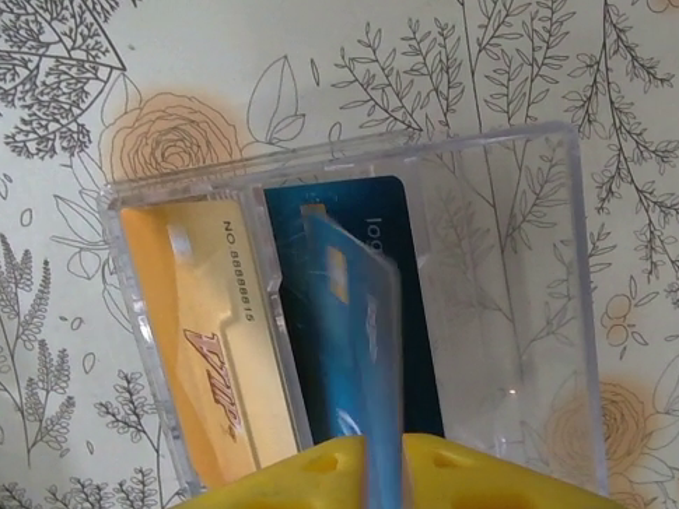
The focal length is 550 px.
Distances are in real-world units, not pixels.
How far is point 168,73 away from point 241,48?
2.2 cm

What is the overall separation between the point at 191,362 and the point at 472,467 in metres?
0.10

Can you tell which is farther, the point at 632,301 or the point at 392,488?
the point at 632,301

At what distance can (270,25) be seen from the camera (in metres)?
0.16

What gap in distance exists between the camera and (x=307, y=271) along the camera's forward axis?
12.5 centimetres

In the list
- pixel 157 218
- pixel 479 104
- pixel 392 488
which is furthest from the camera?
pixel 479 104

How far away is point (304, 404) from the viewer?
0.439ft

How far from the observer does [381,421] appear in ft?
0.37

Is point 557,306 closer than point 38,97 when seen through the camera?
No

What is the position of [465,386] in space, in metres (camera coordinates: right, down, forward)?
(0.043, 0.045, 0.186)

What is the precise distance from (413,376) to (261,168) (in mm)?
80

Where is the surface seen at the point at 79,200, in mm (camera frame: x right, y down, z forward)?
(-76, -16, 166)

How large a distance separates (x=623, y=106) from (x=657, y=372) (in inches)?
3.82

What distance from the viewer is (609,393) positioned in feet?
0.63

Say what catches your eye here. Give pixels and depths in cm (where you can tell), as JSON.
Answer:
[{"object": "clear plastic box", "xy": [515, 147]}, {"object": "dark blue card", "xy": [410, 294], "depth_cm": 11.7}, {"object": "blue credit card", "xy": [361, 336], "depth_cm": 11.6}, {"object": "orange-tan card", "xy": [214, 350], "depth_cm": 14.6}]

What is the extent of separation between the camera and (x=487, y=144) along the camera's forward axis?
168 millimetres

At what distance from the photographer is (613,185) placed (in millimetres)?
176

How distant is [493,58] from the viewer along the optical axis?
0.541 feet
